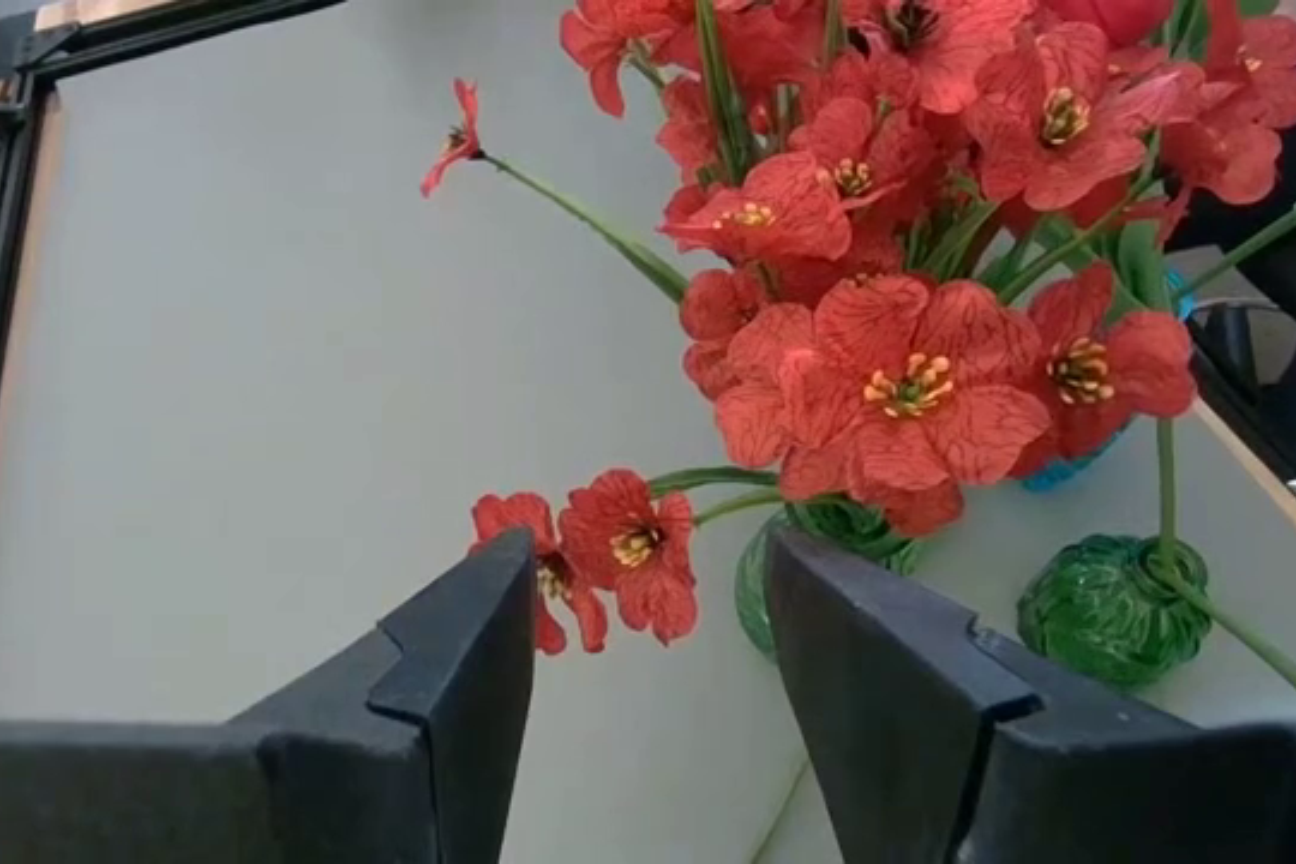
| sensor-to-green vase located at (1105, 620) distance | 32.7 centimetres |
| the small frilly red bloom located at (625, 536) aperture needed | 2.8 centimetres |
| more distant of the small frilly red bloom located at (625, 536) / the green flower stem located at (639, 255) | The green flower stem |
